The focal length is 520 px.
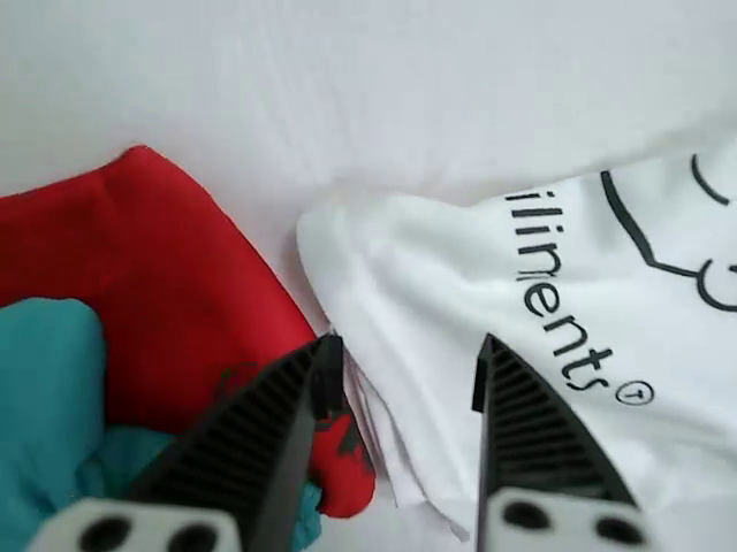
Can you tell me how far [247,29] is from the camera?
159 millimetres

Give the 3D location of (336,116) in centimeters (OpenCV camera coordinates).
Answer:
(-0.6, -4.9, 16.7)

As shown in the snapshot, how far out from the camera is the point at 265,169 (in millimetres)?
174

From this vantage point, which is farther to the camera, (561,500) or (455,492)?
(455,492)

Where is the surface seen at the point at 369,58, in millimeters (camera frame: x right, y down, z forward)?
(4, -65, 161)

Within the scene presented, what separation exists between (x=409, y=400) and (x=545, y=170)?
0.320ft

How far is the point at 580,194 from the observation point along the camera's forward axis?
0.175 meters

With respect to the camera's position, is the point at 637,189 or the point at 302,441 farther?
the point at 637,189

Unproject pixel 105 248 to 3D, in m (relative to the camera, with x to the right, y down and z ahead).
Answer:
(-0.084, -0.007, 0.177)

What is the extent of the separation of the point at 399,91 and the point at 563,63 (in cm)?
5.0

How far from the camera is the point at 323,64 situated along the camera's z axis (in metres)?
0.162

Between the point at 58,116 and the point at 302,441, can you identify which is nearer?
the point at 302,441

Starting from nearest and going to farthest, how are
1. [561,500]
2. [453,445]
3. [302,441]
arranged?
[561,500] → [302,441] → [453,445]

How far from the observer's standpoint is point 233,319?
0.179m

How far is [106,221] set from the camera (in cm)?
17.5

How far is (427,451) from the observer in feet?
0.678

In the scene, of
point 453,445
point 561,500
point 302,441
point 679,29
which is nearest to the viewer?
point 561,500

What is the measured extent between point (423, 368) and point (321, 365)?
88mm

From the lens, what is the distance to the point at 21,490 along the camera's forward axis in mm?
153

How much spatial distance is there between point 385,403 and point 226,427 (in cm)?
11.3

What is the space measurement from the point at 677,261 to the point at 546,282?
4.4cm

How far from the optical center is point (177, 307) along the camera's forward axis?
18.0 cm
